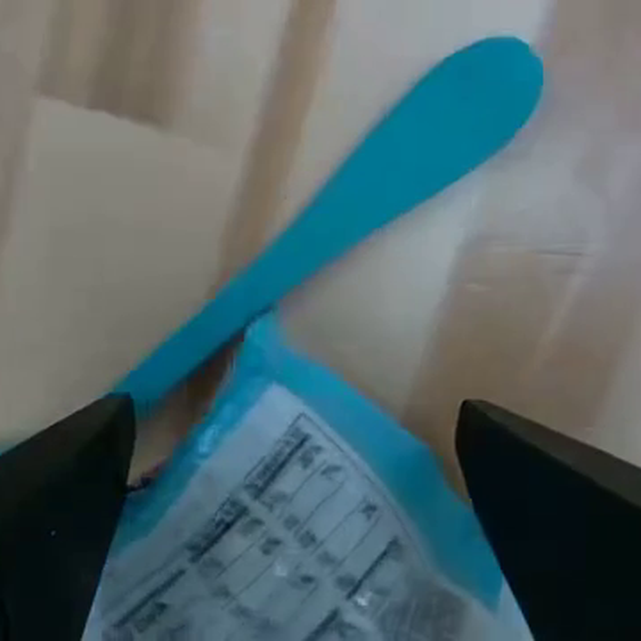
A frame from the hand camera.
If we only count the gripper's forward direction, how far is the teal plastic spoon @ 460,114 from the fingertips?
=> 1.4 centimeters
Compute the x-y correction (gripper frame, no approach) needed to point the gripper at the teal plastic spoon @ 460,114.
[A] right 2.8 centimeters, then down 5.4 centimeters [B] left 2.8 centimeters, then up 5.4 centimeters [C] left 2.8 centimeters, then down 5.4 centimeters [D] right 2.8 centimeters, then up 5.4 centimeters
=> [D] right 2.8 centimeters, then up 5.4 centimeters
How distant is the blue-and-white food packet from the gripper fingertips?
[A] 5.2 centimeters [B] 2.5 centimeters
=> [B] 2.5 centimeters
